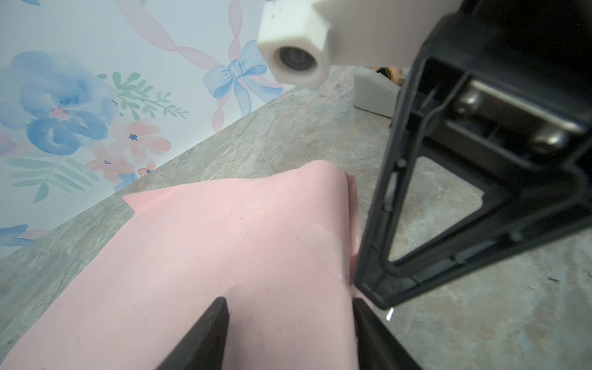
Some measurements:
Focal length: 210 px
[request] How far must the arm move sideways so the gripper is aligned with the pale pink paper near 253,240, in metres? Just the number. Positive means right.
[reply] -0.021
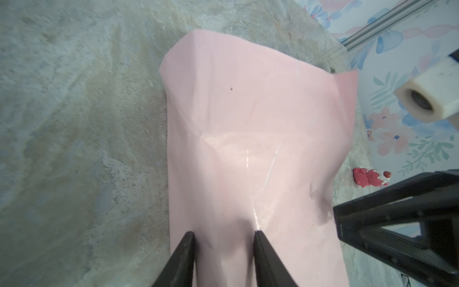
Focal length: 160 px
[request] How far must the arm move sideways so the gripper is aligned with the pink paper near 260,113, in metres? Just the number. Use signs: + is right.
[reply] +0.023
